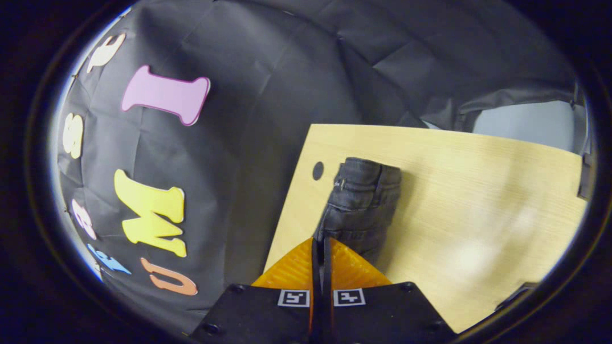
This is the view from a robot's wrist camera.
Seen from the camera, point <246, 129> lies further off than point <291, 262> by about 45.5 cm.
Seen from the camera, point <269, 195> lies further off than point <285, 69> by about 11.7 cm.
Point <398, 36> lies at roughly 46.2 cm from the camera.
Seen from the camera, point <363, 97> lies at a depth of 66.1 cm.
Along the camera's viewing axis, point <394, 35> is 46.7 cm out.
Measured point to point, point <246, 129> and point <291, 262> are 53.7 cm apart.
